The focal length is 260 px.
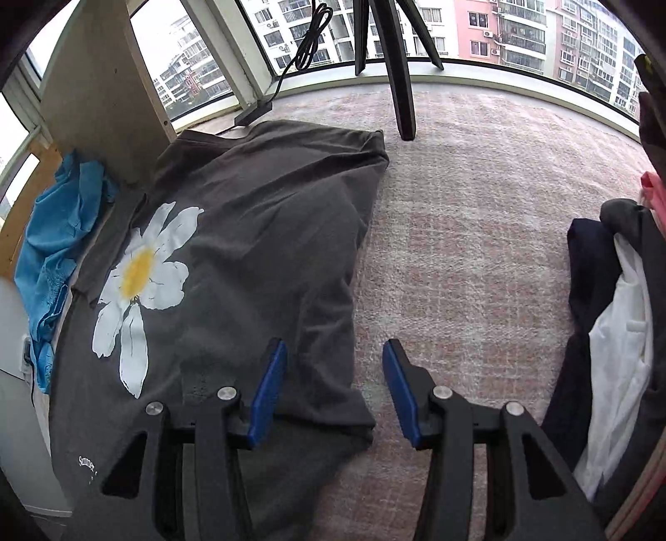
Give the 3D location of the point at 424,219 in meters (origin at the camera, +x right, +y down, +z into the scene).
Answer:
(0.059, -0.039, 0.157)

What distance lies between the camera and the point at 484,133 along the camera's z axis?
0.18m

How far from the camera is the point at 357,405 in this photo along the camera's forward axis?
4.62 inches

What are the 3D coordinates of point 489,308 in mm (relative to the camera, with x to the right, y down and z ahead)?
(86, 16, 121)

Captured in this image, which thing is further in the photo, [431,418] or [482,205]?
[482,205]

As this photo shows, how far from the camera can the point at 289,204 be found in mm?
178

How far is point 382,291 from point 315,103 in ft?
0.89

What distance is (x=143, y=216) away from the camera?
253 mm

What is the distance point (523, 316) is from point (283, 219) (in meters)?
0.17

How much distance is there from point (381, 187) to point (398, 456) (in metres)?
0.17

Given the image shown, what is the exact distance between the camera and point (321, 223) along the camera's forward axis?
0.16m

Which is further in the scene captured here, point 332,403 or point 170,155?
point 170,155

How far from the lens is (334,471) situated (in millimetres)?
107

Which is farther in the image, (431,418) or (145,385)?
(145,385)

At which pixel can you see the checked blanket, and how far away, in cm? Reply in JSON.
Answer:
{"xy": [479, 250], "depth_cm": 13.7}

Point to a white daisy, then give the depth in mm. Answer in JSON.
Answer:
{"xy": [141, 287], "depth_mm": 202}

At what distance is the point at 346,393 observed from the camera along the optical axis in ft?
0.39

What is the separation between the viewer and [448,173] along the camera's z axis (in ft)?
0.55

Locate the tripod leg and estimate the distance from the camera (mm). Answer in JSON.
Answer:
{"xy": [402, 83], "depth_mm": 158}

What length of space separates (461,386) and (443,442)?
6.4 centimetres
